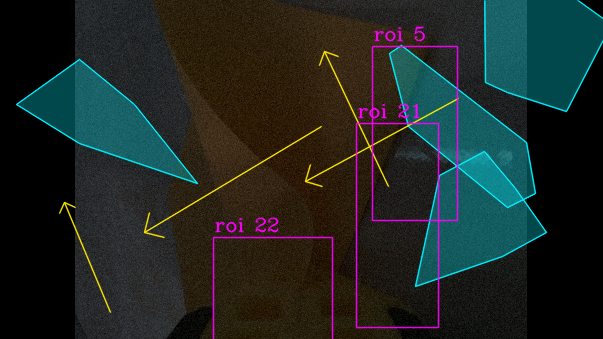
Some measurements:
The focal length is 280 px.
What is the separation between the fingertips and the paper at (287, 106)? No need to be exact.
Approximately 6 cm.

